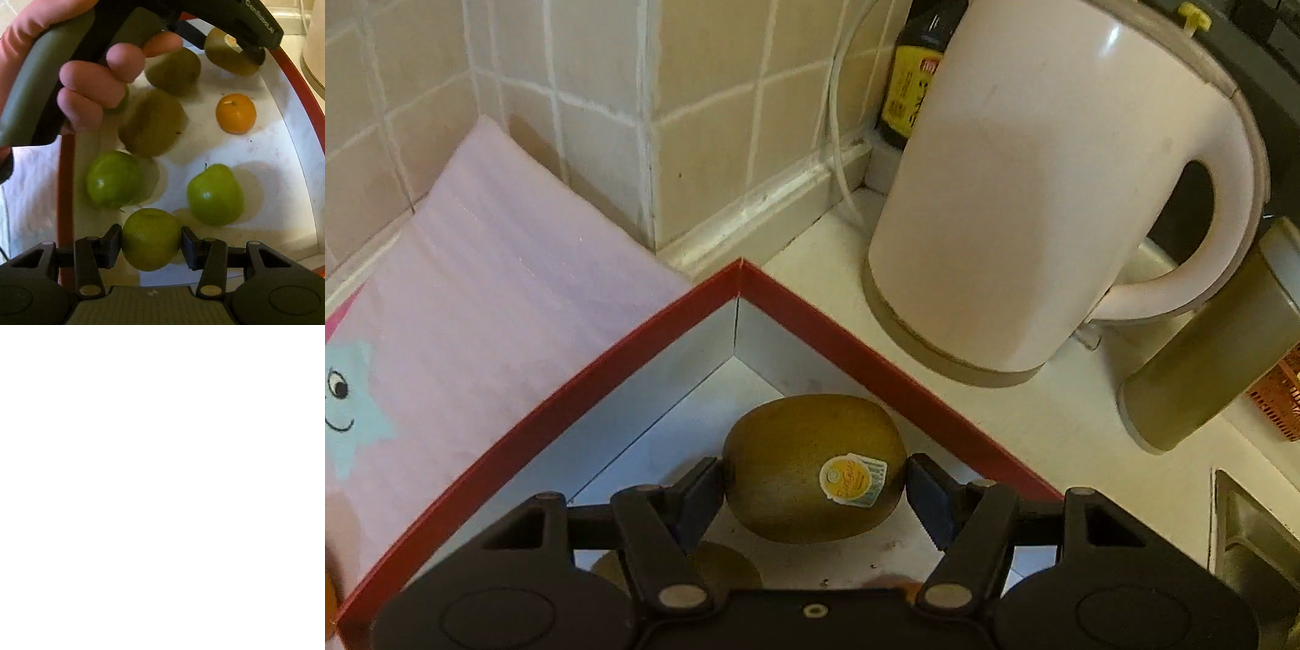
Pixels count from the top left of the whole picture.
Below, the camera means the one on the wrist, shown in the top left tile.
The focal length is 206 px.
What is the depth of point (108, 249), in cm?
9.9
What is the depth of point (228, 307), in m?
0.049
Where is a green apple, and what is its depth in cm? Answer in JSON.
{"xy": [150, 238], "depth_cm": 11.8}
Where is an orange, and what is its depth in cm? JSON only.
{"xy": [235, 113], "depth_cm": 17.3}
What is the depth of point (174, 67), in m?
0.191
